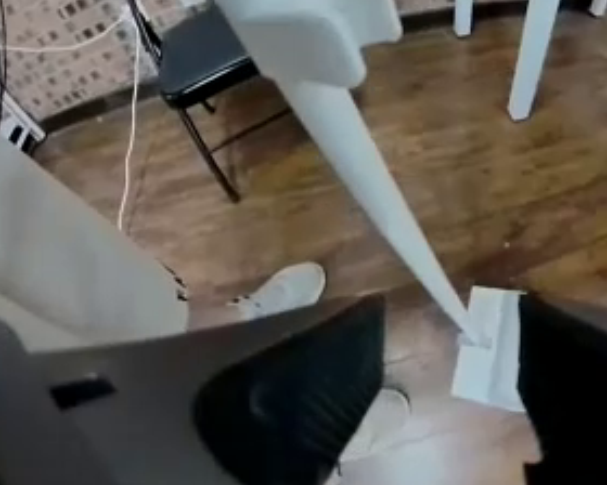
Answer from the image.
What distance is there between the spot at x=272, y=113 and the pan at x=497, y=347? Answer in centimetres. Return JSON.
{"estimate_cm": 100.4}
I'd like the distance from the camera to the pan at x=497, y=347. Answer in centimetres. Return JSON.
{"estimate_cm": 62.2}
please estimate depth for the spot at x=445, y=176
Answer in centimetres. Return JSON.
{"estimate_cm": 83.6}
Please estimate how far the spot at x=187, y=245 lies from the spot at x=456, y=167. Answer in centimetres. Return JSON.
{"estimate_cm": 82.2}
